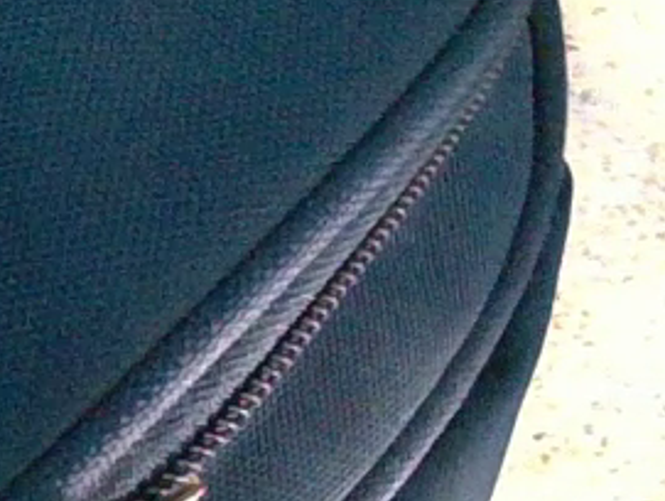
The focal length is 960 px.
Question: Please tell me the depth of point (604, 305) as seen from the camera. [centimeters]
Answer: ~25.0 cm.

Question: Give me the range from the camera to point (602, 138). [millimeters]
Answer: ~255 mm.

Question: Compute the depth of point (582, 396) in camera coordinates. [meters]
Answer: ~0.244 m.

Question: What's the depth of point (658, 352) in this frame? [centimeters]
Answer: ~25.6 cm.

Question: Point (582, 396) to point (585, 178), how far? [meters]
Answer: ~0.054 m.

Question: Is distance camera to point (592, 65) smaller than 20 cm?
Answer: No.

